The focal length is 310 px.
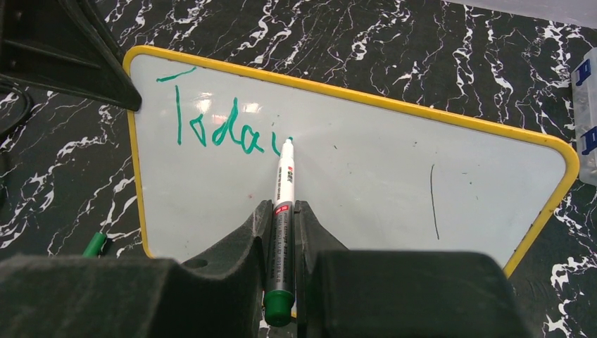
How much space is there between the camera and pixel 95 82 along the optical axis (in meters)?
0.207

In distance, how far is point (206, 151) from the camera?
22.8 centimetres

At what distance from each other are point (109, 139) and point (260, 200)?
29.6cm

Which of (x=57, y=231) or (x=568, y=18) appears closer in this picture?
(x=57, y=231)

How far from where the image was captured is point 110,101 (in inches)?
8.51

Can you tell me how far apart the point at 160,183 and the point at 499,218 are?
0.824ft

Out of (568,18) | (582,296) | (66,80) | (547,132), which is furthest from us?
(568,18)

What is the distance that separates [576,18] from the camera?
0.497 meters

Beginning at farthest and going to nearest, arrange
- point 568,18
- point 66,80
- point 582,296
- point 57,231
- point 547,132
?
point 568,18 → point 547,132 → point 57,231 → point 582,296 → point 66,80

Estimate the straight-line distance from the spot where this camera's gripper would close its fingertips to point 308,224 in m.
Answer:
0.044

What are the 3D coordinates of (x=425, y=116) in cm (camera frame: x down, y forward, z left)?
(-3.2, 17.4, -7.3)

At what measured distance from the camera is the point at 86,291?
0.101ft

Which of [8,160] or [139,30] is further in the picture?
[139,30]

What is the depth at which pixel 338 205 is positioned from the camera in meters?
0.215

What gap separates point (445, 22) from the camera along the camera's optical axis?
20.11 inches

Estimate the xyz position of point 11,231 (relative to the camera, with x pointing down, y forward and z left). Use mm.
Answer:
(68, 352, 335)

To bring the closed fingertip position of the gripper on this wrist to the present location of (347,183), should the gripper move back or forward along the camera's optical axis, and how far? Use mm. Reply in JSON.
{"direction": "forward", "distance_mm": 57}

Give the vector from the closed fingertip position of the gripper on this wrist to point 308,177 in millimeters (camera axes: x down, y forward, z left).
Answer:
(-14, 64, -14)

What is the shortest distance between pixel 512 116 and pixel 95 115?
0.584 metres

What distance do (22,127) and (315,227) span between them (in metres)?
0.517

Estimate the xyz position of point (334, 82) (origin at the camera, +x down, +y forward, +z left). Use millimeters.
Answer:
(-133, 450, -52)

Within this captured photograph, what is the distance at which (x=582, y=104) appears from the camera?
15.42 inches

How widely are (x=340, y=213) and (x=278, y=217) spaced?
9.6 centimetres

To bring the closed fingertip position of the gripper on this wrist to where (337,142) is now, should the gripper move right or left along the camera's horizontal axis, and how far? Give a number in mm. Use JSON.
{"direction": "right", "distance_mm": 33}

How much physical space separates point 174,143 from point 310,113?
11.1cm

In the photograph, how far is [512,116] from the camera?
41.2 cm

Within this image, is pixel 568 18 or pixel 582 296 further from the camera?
pixel 568 18
